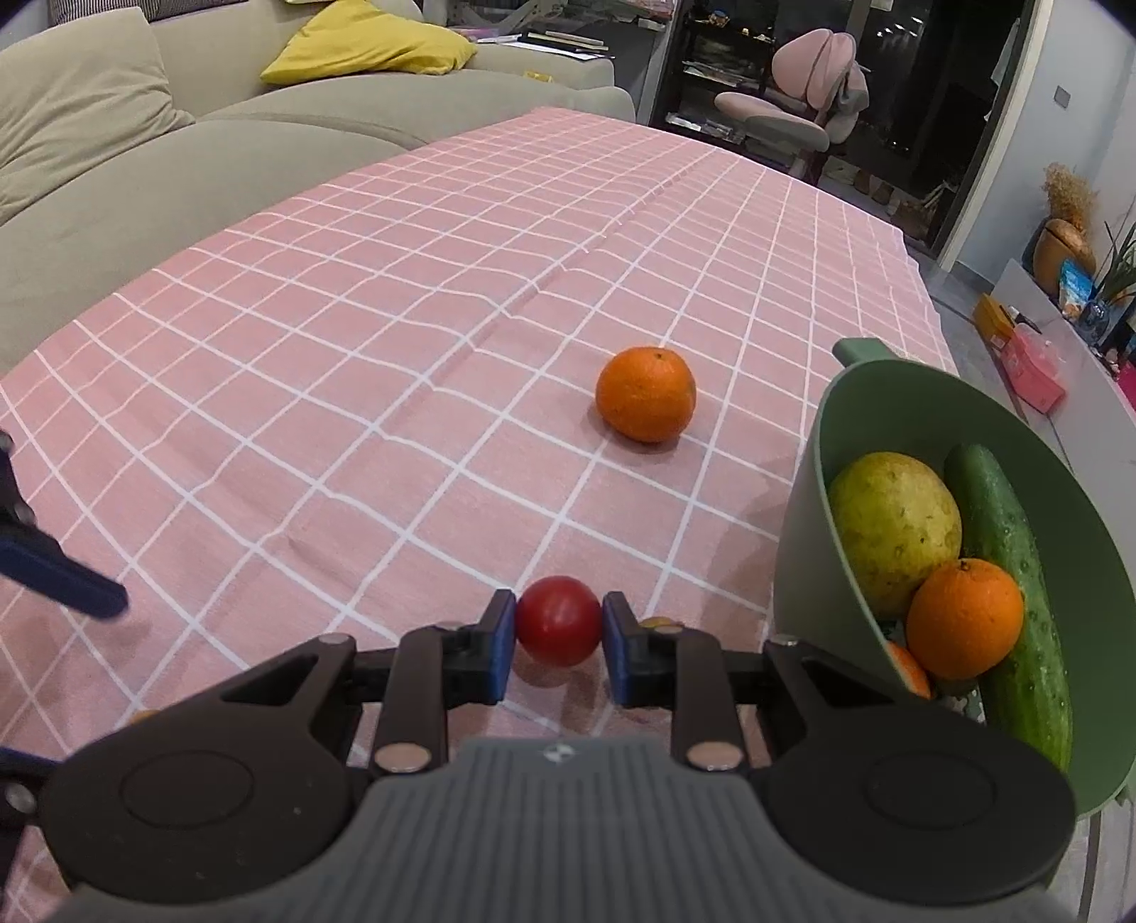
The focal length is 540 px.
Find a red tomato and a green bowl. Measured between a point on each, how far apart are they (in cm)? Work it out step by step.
Red tomato: pixel (558, 610), depth ≈ 14.0 cm
Green bowl: pixel (885, 402), depth ≈ 19.3 cm
Difference across the image ≈ 15.3 cm
Depth difference = 19.3 − 14.0 = 5.3 cm
Distance = √(difference across the image² + depth difference²) = √(15.3² + 5.3²) = 16.2 cm
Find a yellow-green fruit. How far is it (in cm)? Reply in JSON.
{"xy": [897, 517], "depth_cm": 16.6}
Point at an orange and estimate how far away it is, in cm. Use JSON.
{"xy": [968, 610], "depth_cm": 12.9}
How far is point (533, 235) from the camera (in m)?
0.382
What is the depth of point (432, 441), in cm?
22.9
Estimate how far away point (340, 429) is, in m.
0.226
